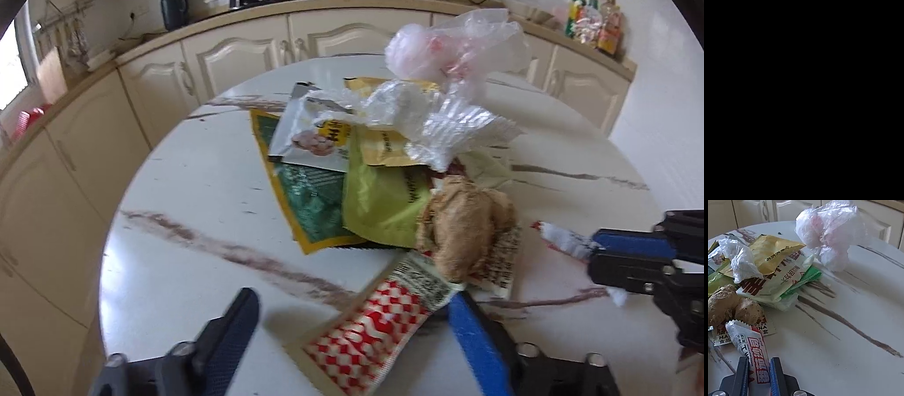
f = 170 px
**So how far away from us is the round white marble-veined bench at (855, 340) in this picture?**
Its depth is about 6.8 inches.

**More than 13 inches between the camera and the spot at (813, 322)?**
no

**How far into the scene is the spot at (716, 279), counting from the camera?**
It's roughly 7.7 inches from the lens.

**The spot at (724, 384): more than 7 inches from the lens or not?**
no

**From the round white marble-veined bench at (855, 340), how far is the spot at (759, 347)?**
They're about 4.1 inches apart.

